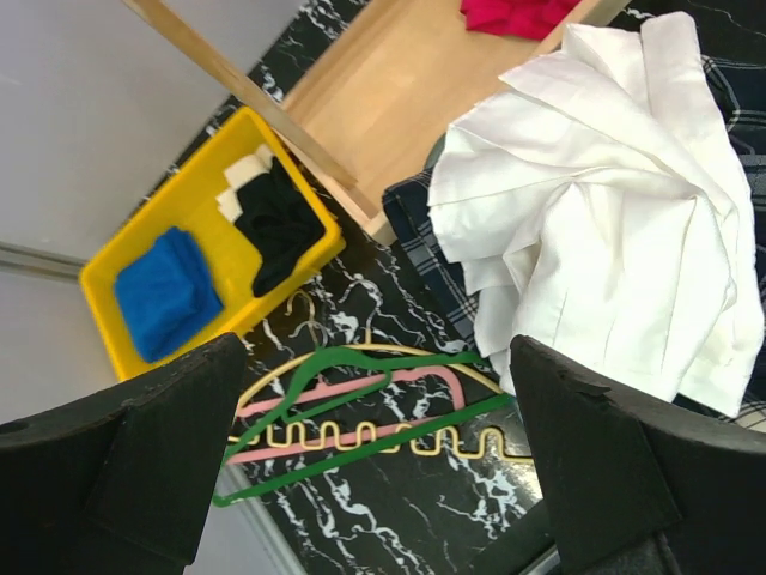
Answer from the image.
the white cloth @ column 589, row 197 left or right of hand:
Right.
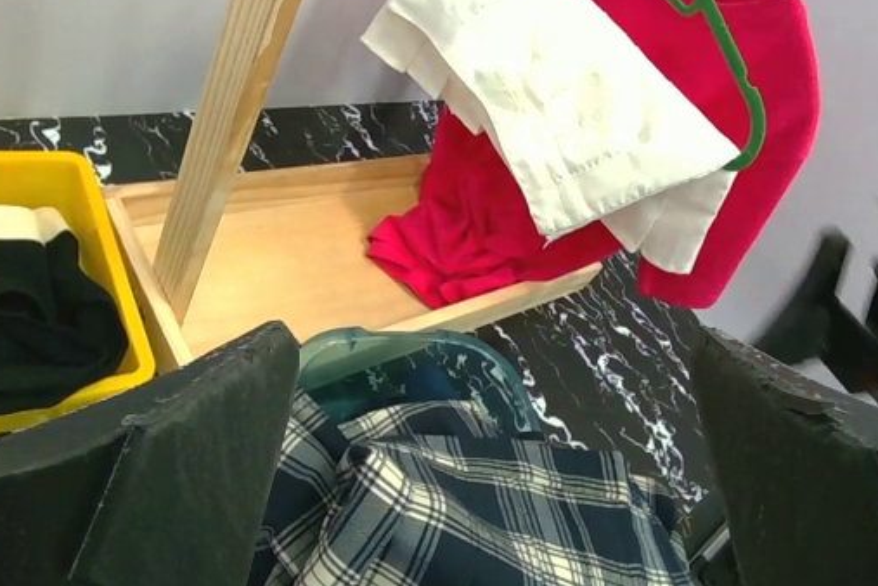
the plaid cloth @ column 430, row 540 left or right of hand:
Left.
